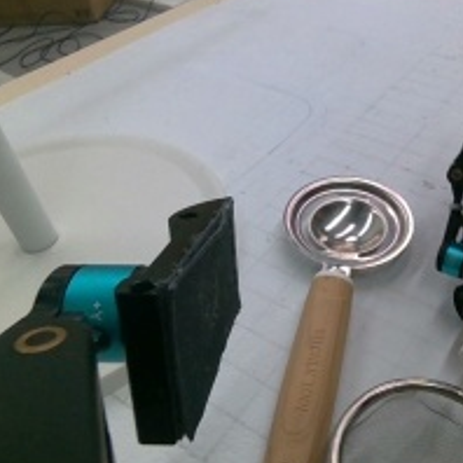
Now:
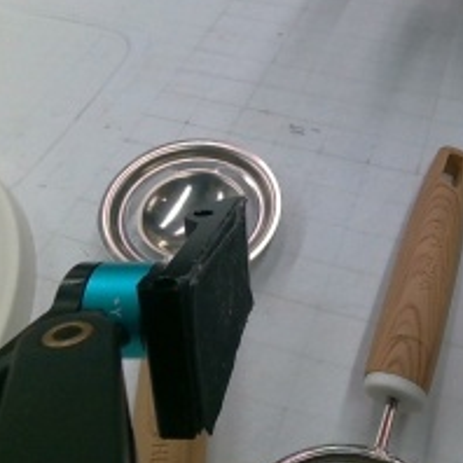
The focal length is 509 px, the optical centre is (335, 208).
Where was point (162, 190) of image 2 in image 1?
[327, 207]
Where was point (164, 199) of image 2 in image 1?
[329, 213]
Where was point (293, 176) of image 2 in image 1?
[422, 216]
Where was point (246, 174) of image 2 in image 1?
[389, 207]
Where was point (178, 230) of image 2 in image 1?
[339, 233]
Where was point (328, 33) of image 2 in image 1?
[462, 122]
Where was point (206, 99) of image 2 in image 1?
[363, 154]
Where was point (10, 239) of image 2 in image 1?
hidden
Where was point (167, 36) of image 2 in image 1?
[339, 107]
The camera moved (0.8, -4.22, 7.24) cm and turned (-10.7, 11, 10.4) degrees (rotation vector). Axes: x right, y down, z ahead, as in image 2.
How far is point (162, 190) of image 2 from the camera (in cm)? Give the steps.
Match in image 1: (327, 207)
Lens distortion: small
With the camera's turn undone = (327, 207) rotated by (10.7, -11, -10.4) degrees = (218, 121)
Parallax in y = 121 - 190 = -69 px
Pixels from centre = 121 - 208 = -87 px
Depth = (focal length * move down - pixels from centre * move ahead) / parallax = (509 * (-4.22) - (-87) * 7.24) / (-69) = (-2147.98 - (-629.88)) / (-69) = -1518.1 / (-69) = 22.0 cm
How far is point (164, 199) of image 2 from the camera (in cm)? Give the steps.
Match in image 1: (329, 213)
Lens distortion: small
With the camera's turn undone = (329, 213) rotated by (10.7, -11, -10.4) degrees = (221, 126)
Parallax in y = 126 - 199 = -73 px
Pixels from centre = 126 - 208 = -82 px
Depth = (focal length * move down - pixels from centre * move ahead) / parallax = (509 * (-4.22) - (-82) * 7.24) / (-73) = (-2147.98 - (-593.68)) / (-73) = -1554.3 / (-73) = 21.3 cm
